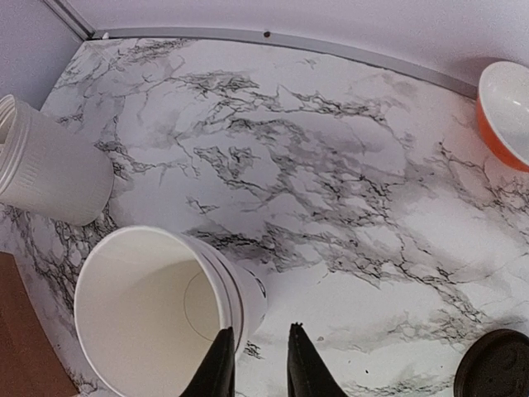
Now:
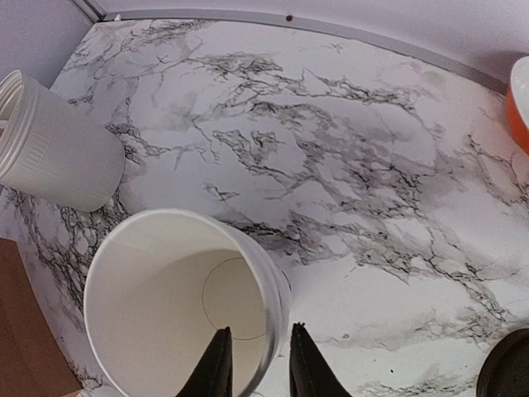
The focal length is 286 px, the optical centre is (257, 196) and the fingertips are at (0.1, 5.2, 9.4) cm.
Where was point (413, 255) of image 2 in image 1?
[384, 261]
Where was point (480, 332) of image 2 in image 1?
[454, 334]
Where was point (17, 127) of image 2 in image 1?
[12, 149]
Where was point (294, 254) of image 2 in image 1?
[270, 262]
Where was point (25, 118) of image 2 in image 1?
[19, 141]
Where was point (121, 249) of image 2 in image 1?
[105, 261]
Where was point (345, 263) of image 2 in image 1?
[317, 270]
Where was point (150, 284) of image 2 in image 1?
[131, 292]
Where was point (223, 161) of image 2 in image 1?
[203, 176]
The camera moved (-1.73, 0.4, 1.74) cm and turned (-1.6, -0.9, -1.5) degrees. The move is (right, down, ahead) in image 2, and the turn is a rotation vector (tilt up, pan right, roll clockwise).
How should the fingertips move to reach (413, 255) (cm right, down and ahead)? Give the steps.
Match in image 1: (384, 261)
Lens distortion: too large to triangulate
Depth ≈ 20.8 cm
Right of the camera ≈ 12.9 cm
Down from the camera ≈ 4.9 cm
Offset = (right, down, depth) − fingertips = (12.9, 4.9, 20.8) − (0.1, 5.2, 9.4) = (12.8, -0.3, 11.4) cm
Between the fingers? no
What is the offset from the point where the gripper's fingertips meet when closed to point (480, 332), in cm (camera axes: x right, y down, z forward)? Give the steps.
Match in image 1: (454, 334)
Lens distortion: too large to triangulate
Depth ≈ 17.3 cm
Right of the camera ≈ 19.1 cm
Down from the camera ≈ 11.7 cm
Offset = (right, down, depth) − fingertips = (19.1, 11.7, 17.3) − (0.1, 5.2, 9.4) = (19.0, 6.5, 7.9) cm
Between the fingers? no
